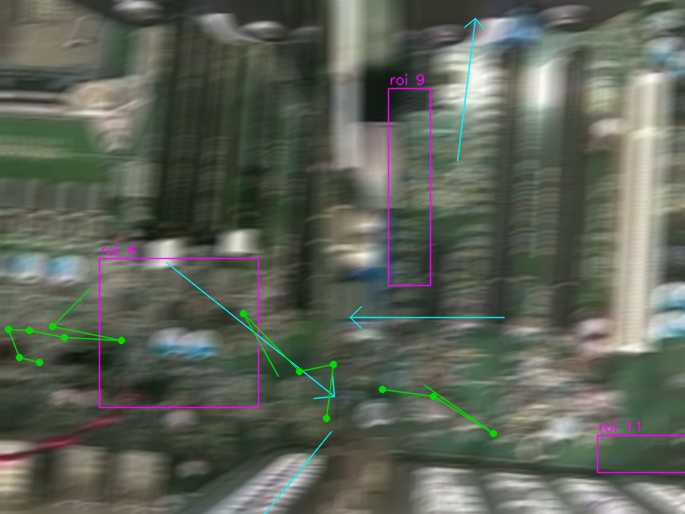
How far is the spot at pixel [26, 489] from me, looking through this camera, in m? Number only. 0.205
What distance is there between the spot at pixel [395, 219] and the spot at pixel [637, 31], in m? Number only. 0.098
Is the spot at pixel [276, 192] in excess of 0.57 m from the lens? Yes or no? No
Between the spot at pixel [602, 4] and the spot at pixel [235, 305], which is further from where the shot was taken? spot at pixel [235, 305]
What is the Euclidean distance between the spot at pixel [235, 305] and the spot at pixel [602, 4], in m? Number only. 0.160
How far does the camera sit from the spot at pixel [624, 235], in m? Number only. 0.211
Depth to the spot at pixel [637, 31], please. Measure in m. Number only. 0.225
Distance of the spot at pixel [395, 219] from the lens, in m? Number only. 0.229
